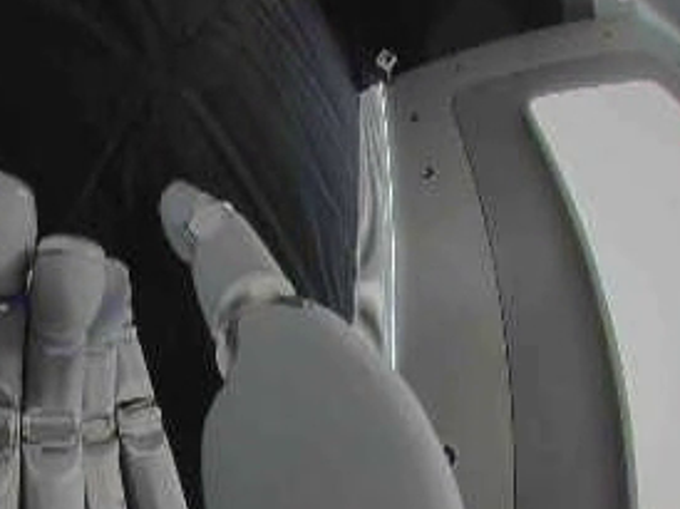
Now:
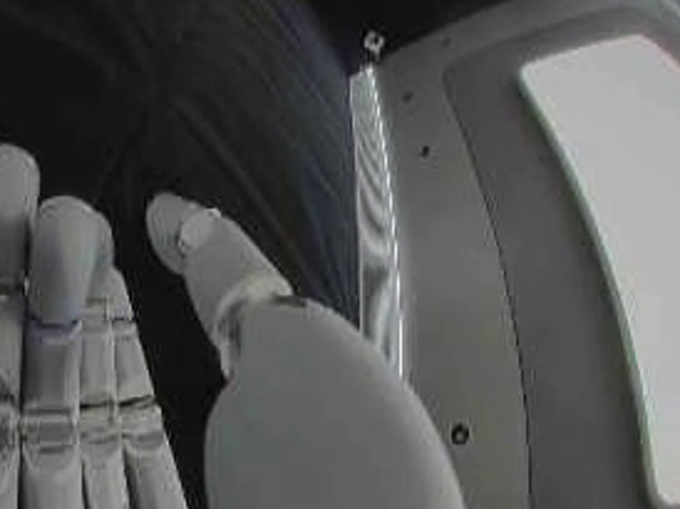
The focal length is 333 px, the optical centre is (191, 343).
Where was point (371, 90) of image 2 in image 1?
[379, 108]
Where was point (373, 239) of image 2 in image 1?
[372, 254]
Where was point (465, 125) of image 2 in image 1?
[470, 150]
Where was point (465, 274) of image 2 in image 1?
[461, 297]
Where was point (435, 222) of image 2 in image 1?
[435, 243]
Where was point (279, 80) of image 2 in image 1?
[288, 86]
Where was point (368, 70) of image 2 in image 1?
[378, 88]
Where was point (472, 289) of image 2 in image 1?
[468, 312]
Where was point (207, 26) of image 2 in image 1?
[220, 23]
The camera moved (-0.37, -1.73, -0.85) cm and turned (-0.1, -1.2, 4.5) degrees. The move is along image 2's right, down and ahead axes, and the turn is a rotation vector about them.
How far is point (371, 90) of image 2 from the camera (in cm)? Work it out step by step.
In image 1: (379, 108)
Lens distortion: too large to triangulate
Estimated depth ≈ 209.9 cm
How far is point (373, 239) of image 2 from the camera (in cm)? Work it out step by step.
In image 1: (372, 254)
Lens distortion: too large to triangulate
Estimated depth ≈ 171.9 cm
